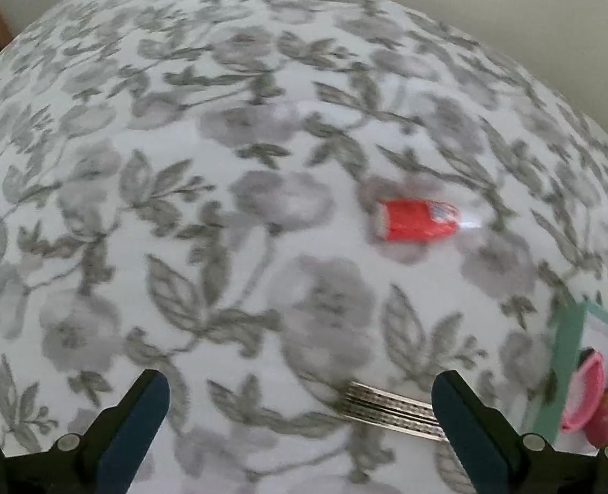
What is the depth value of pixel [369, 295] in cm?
19.8 centimetres
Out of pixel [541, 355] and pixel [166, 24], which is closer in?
pixel [541, 355]
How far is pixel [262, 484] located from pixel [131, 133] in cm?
27.1 centimetres
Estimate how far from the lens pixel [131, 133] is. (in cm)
23.3 centimetres
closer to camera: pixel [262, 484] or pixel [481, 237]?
pixel [262, 484]
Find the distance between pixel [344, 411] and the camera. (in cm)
17.2 centimetres
